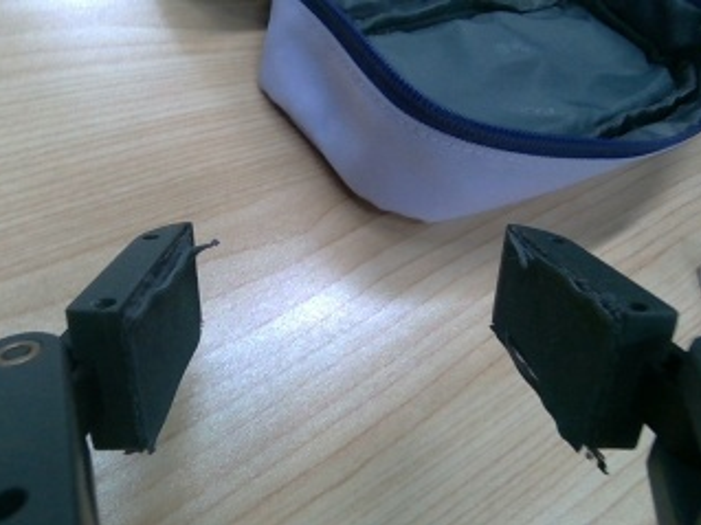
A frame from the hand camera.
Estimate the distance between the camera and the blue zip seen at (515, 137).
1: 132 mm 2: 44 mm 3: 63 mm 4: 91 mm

1: 132 mm

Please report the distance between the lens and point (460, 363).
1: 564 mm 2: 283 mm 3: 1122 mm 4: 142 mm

4: 142 mm

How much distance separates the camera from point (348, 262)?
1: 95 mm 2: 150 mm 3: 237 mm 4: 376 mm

2: 150 mm

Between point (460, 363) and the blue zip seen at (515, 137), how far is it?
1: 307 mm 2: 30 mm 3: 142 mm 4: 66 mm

4: 66 mm

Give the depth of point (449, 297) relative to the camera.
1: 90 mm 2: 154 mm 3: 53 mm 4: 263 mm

2: 154 mm

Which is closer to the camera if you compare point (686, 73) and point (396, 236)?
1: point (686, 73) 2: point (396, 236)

2: point (396, 236)

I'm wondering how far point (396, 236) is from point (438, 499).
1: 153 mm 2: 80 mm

2: 80 mm

